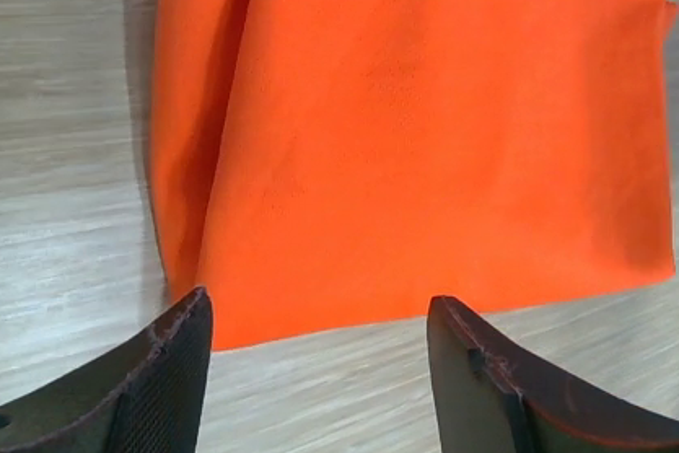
Prompt: Range to the orange cloth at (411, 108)? (Unit: centimetres) Tell me briefly.
Response: The depth of the orange cloth is 21.0 centimetres.

Prompt: The orange cloth, left or right of the fingertips, and how much? (Unit: centimetres) Use a full sentence.
Response: To be in line with the orange cloth, the fingertips should slide 2.8 centimetres right.

